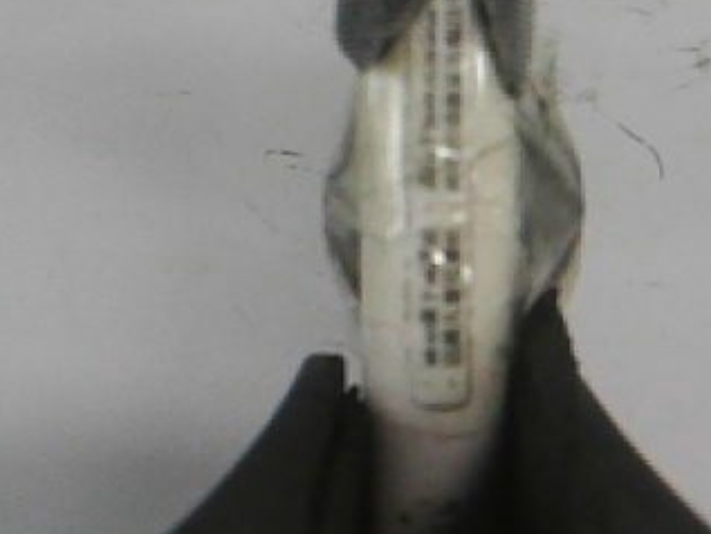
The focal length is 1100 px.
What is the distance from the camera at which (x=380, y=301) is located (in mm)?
104

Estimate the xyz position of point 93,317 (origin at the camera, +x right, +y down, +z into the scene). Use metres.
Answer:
(-0.059, 0.011, 0.255)

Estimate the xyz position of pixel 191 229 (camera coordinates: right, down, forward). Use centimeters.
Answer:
(-3.5, -0.8, 24.1)

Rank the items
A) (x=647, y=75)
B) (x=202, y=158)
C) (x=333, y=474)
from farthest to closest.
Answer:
(x=202, y=158), (x=647, y=75), (x=333, y=474)

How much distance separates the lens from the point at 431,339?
10.4cm

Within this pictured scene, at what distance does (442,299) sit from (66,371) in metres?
0.18

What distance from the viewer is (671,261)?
0.733 ft

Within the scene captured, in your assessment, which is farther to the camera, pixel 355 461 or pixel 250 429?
pixel 250 429

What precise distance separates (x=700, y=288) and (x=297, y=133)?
9.0cm

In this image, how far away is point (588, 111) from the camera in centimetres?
21.3

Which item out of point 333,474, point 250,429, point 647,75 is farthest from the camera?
point 250,429

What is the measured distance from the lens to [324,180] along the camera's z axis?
23.1 centimetres

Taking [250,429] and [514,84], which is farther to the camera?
[250,429]

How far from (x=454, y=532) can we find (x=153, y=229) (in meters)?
0.15

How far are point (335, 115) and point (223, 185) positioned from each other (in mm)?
30

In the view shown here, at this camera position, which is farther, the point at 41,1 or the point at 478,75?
the point at 41,1

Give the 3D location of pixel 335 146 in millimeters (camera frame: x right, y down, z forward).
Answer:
(-4, -25, 227)

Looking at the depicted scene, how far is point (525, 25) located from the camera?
103 mm

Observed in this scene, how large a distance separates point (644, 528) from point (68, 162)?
181 millimetres

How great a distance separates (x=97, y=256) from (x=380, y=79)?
0.16 meters

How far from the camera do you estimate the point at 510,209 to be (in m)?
0.10

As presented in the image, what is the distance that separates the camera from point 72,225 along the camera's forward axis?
0.25m

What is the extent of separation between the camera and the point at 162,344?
256mm
